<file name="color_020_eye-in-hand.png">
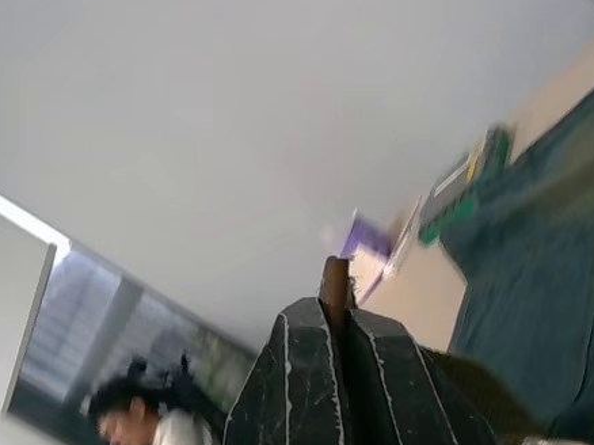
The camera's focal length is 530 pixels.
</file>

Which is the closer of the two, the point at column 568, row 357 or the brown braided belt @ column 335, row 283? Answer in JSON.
{"result": "brown braided belt @ column 335, row 283"}
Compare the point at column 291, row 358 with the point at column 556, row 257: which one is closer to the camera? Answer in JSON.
{"result": "point at column 291, row 358"}
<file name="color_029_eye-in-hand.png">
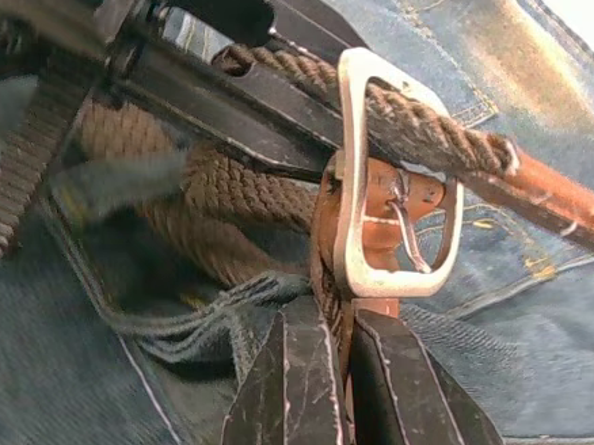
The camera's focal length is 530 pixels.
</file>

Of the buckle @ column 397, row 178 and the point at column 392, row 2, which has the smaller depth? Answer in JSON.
{"result": "buckle @ column 397, row 178"}
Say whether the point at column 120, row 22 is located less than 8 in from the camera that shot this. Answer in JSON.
{"result": true}
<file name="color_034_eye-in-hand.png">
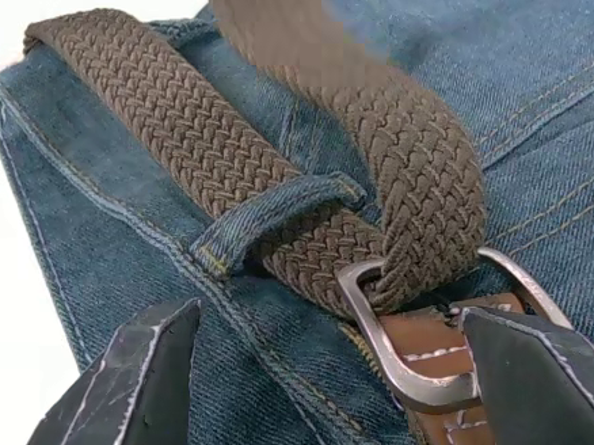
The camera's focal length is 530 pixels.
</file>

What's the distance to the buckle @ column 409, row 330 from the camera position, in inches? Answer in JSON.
{"result_in": 4.2}
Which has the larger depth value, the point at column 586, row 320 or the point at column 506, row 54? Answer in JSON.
{"result": "point at column 506, row 54"}
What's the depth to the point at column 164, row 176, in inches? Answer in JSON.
{"result_in": 6.1}
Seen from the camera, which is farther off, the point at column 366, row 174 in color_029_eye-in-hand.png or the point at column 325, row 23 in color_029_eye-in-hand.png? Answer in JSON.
{"result": "point at column 325, row 23 in color_029_eye-in-hand.png"}
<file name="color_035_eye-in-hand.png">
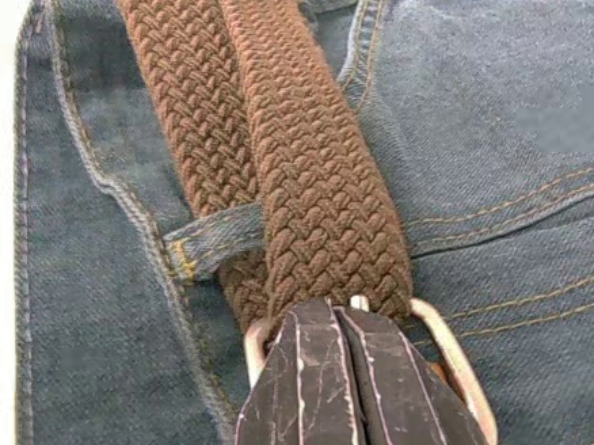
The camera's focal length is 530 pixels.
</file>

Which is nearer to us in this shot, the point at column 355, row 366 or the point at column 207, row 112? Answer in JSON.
{"result": "point at column 355, row 366"}
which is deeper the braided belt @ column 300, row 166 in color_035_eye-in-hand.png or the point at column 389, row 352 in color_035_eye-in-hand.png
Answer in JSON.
{"result": "braided belt @ column 300, row 166 in color_035_eye-in-hand.png"}
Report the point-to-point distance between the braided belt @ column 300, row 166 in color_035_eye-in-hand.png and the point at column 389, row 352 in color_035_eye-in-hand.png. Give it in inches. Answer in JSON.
{"result_in": 2.2}
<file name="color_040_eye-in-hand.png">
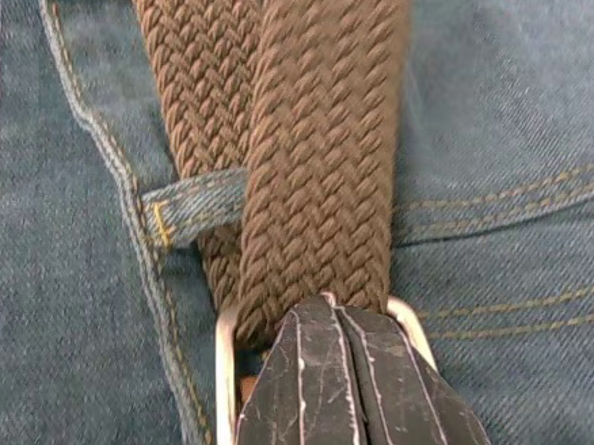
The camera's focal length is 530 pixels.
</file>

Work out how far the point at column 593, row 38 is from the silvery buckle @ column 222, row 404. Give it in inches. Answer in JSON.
{"result_in": 5.5}
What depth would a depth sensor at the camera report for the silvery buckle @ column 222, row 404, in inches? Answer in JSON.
{"result_in": 3.5}
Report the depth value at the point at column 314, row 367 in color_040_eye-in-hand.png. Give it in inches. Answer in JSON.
{"result_in": 2.6}
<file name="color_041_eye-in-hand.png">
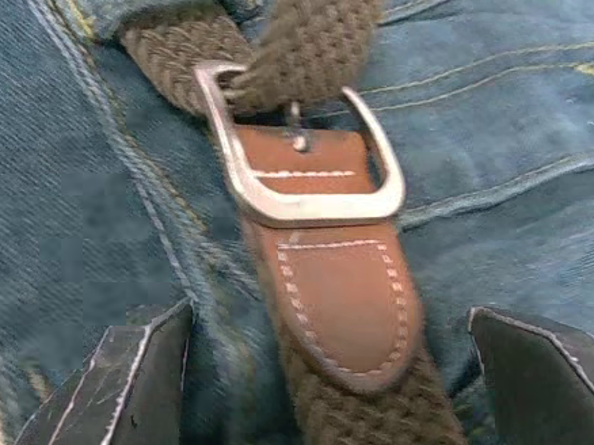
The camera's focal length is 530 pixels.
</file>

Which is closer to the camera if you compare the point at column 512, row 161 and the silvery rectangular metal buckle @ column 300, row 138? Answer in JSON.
{"result": "silvery rectangular metal buckle @ column 300, row 138"}
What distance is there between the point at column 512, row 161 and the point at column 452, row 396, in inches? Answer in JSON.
{"result_in": 2.6}
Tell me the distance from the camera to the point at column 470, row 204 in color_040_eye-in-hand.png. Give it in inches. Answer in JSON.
{"result_in": 4.7}
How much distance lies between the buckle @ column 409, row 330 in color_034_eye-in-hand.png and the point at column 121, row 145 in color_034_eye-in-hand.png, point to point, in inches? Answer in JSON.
{"result_in": 4.2}
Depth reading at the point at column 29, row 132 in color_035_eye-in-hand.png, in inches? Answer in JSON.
{"result_in": 6.5}
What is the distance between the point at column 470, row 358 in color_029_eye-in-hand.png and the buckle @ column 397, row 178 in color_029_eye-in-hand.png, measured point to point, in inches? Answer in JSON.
{"result_in": 3.8}
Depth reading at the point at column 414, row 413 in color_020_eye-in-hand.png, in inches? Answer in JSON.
{"result_in": 2.5}
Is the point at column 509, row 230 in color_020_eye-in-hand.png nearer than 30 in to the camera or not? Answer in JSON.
{"result": true}
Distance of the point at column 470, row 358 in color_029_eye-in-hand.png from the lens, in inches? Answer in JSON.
{"result_in": 6.7}
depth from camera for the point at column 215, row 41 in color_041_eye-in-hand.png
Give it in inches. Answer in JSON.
{"result_in": 4.9}
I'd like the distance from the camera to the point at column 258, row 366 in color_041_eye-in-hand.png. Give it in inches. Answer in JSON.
{"result_in": 3.8}
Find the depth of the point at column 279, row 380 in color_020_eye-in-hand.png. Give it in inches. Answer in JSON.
{"result_in": 2.7}
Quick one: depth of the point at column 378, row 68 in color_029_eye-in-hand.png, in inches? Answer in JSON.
{"result_in": 3.9}
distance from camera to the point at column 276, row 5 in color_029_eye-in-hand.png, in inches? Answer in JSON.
{"result_in": 4.2}
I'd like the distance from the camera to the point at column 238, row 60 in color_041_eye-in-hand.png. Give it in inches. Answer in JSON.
{"result_in": 4.8}
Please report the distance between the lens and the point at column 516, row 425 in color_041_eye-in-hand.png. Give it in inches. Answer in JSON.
{"result_in": 3.4}
